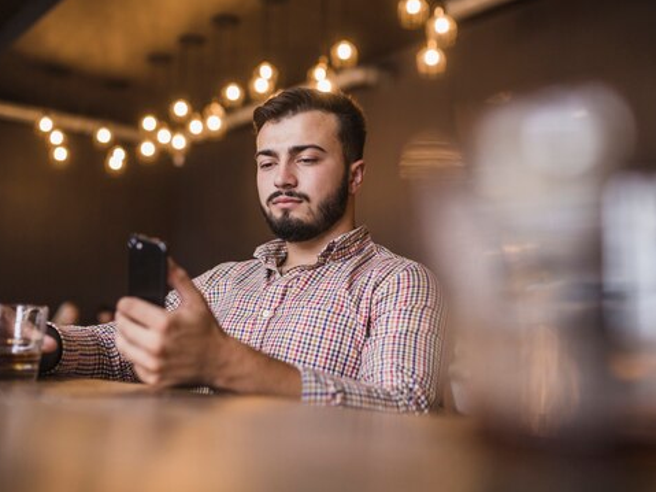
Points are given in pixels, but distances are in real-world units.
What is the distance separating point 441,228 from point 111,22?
2547mm

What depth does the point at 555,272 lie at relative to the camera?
3.87m

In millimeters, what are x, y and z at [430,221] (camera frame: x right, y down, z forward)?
(675, -163, 4708)

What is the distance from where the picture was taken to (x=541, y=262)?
3.98 m

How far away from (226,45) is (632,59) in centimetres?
266

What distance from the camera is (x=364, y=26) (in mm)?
4674

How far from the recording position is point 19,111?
621cm

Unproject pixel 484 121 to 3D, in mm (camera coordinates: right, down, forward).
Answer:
(963, -770, 4414)

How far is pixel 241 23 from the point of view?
15.2ft

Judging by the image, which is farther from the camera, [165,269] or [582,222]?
[582,222]

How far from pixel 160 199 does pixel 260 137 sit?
5.94 m

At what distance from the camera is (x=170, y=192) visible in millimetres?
7418

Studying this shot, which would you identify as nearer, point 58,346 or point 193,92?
point 58,346

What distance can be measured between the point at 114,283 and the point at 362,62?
337 cm

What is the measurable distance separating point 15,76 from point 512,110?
3954 mm

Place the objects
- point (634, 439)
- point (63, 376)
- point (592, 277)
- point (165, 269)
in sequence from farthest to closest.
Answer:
point (592, 277), point (63, 376), point (165, 269), point (634, 439)

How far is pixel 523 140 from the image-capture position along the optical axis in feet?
13.7

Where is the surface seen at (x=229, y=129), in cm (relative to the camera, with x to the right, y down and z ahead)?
(-90, -106, 643)

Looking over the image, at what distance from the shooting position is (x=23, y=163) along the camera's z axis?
6.50 m

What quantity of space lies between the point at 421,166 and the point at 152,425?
4.47m

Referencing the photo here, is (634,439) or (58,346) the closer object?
(634,439)

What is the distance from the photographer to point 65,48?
5083 mm

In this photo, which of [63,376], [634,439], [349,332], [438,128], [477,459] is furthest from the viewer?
[438,128]
